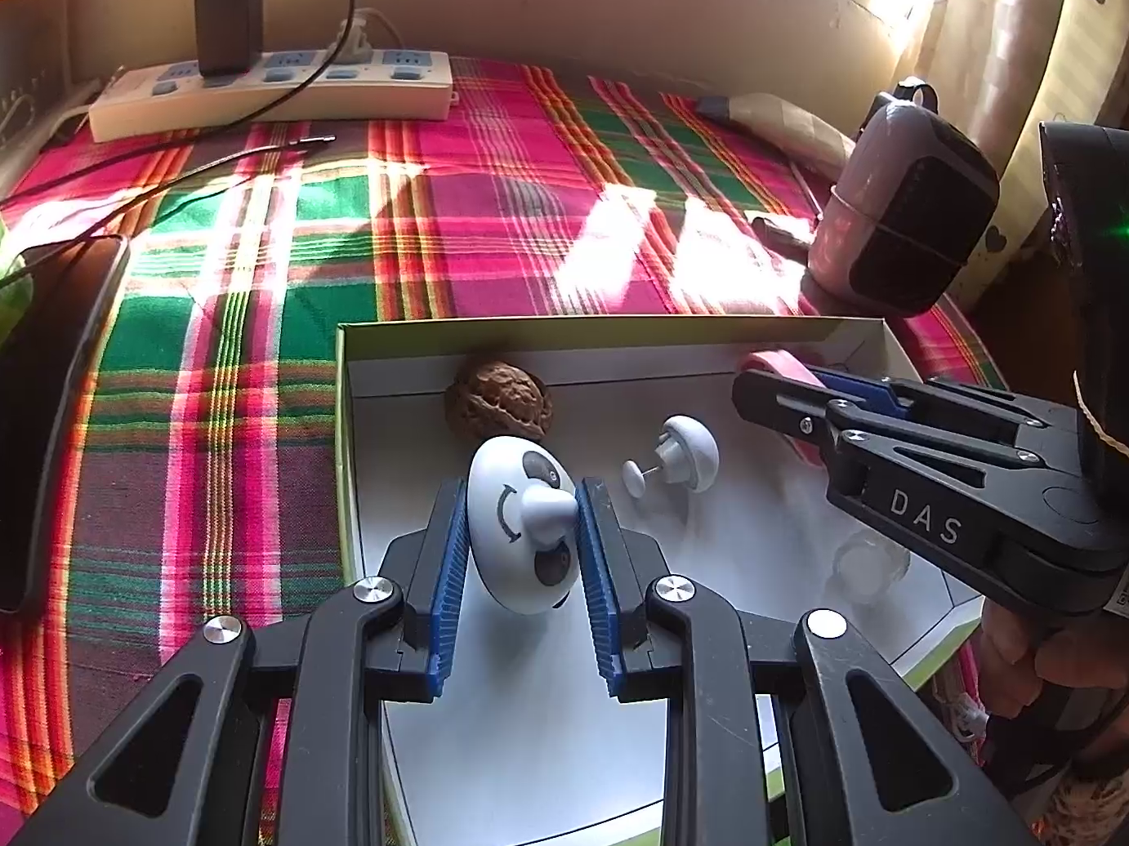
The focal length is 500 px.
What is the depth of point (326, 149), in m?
0.244
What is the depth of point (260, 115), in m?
0.252
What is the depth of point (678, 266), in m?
0.242
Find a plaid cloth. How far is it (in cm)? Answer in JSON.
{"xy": [586, 194], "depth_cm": 26.5}
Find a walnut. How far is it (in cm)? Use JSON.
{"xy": [491, 397], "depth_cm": 13.9}
